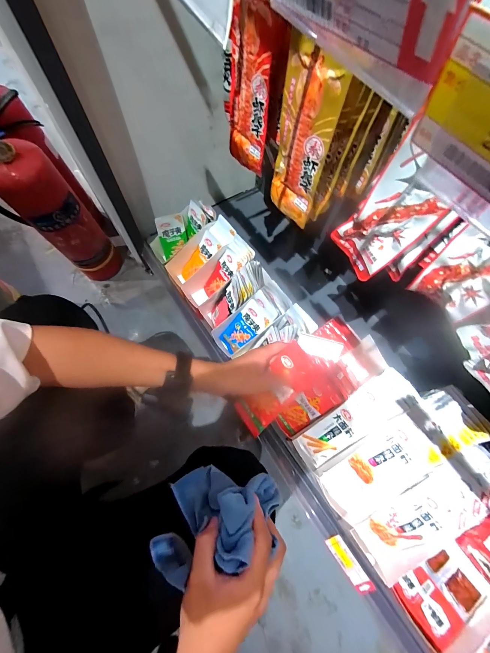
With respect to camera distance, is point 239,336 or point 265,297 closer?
point 265,297

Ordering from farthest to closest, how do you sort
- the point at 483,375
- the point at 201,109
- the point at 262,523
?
the point at 201,109, the point at 483,375, the point at 262,523

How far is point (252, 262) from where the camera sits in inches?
24.93

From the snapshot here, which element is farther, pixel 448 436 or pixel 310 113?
pixel 448 436

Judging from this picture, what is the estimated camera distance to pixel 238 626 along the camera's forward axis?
0.831 ft

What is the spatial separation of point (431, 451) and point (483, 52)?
0.595 metres

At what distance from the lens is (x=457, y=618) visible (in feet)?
1.617

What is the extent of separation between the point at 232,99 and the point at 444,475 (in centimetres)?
67.8

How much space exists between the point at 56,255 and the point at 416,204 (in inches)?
42.42

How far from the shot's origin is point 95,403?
0.712 meters

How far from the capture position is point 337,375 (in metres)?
0.544

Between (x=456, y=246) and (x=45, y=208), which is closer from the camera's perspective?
(x=456, y=246)

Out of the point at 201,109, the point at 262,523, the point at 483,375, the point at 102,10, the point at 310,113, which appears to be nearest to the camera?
the point at 310,113

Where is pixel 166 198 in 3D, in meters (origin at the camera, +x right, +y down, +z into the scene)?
(-0.234, -0.381, 0.819)

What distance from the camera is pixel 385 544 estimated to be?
0.521m

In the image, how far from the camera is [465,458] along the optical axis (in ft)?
1.585

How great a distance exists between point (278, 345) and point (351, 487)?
0.372 metres

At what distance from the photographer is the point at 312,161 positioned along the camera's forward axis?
11.70 inches

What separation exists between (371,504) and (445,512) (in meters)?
0.120

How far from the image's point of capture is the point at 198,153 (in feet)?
2.391

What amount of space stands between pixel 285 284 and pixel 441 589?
28.02 inches

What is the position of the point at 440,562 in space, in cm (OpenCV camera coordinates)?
(36.9, 44.5, 52.1)

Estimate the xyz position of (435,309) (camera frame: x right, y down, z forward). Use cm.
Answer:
(44.1, -3.9, 64.0)
